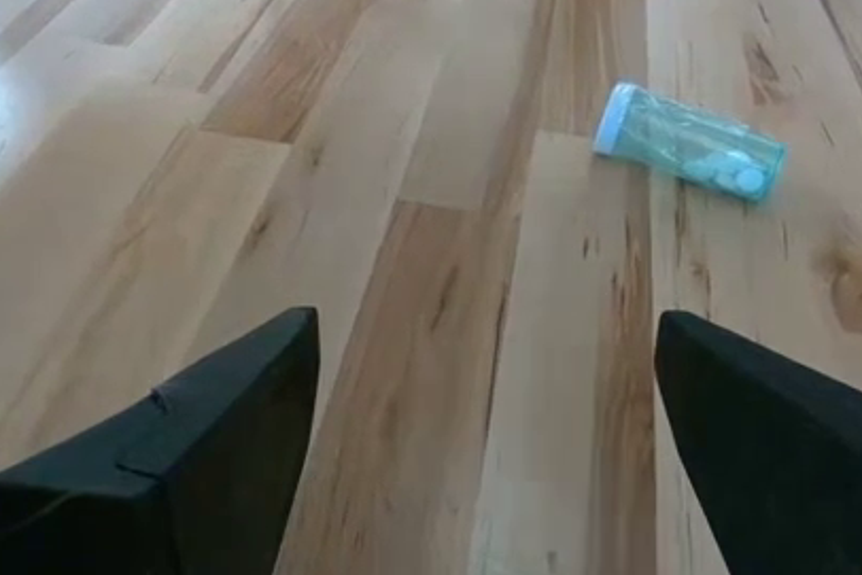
How far off are the gripper fingertips from the teal bottle @ column 688, row 145?
[1] 82 mm [2] 160 mm [3] 312 mm
Answer:
2
